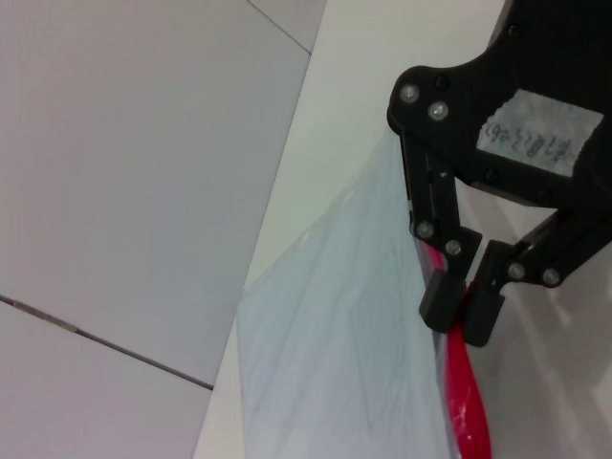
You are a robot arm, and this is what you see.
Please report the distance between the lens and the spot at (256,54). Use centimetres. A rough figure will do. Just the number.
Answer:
56
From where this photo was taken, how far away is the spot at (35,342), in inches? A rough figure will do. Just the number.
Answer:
14
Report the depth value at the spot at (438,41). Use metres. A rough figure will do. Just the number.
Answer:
0.43
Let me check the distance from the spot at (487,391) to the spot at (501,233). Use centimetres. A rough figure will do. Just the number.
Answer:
8
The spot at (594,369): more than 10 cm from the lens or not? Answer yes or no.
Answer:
yes
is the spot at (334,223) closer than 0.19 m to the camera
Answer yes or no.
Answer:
no
